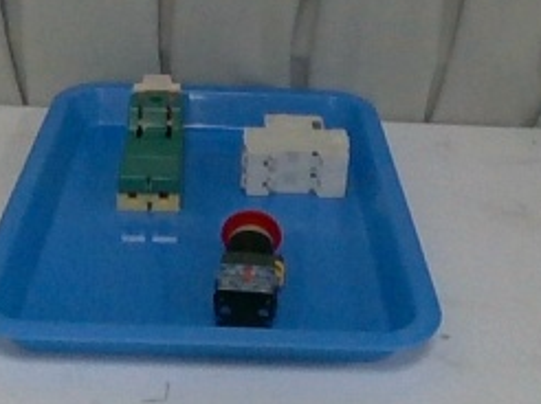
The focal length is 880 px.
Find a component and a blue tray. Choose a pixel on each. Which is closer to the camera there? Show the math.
Component: at (295, 156), depth ≈ 62.6 cm
Blue tray: at (80, 277), depth ≈ 55.1 cm
Compare the depths: 55.1 < 62.6
Closer: blue tray
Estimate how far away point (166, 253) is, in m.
0.576
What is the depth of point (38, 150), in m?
0.625
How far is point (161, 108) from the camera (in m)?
0.661
